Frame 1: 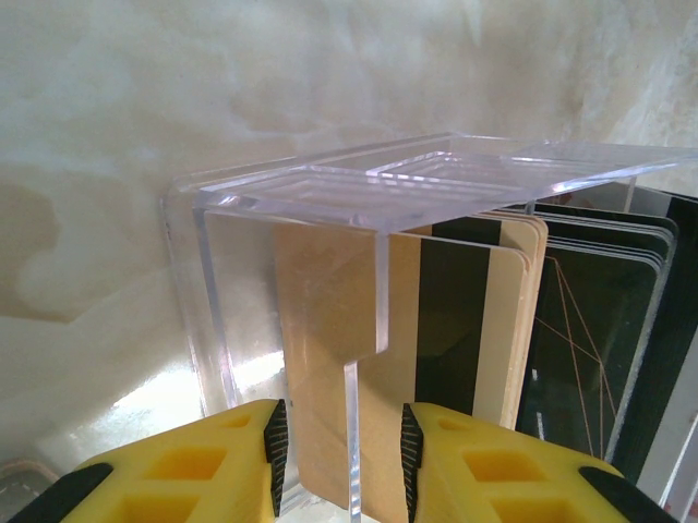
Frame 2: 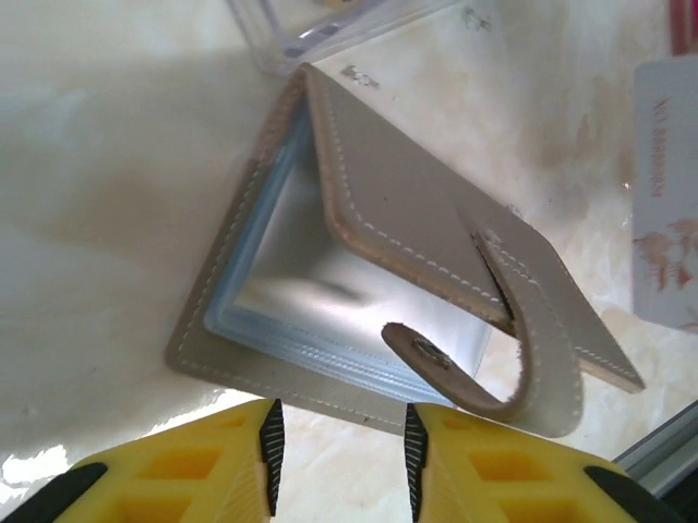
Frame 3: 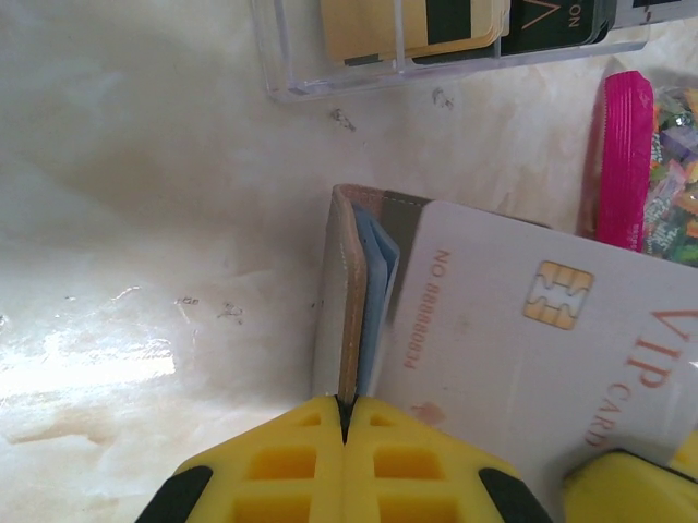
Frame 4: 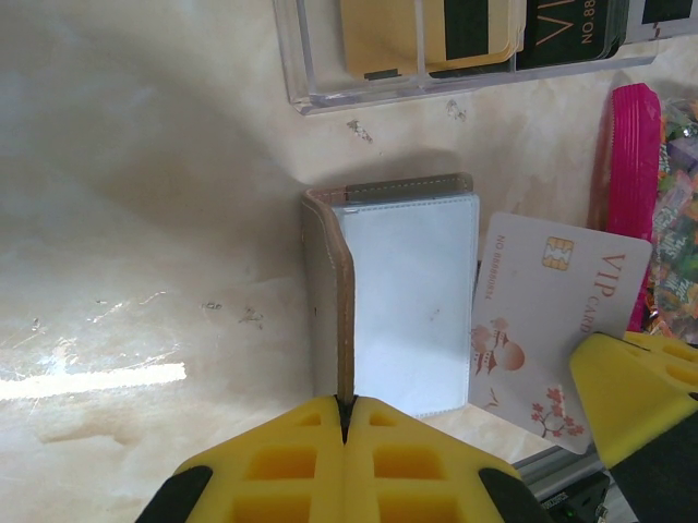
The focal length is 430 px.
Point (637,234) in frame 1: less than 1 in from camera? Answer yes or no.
no
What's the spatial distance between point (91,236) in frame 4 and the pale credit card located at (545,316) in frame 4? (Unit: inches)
roughly 6.2 in
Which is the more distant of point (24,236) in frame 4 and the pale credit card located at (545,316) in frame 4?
The pale credit card located at (545,316) in frame 4, by depth.
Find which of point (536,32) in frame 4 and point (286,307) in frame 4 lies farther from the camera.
Probably point (286,307) in frame 4.
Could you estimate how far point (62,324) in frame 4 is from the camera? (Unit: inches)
Point (62,324) in frame 4 sits about 4.9 in away.
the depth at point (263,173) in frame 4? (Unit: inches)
About 5.8 in from the camera.
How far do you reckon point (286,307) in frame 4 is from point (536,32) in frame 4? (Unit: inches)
Approximately 4.9 in.
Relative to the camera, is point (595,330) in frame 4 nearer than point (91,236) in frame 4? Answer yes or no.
no
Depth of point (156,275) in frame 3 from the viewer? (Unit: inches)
Close to 5.4 in.
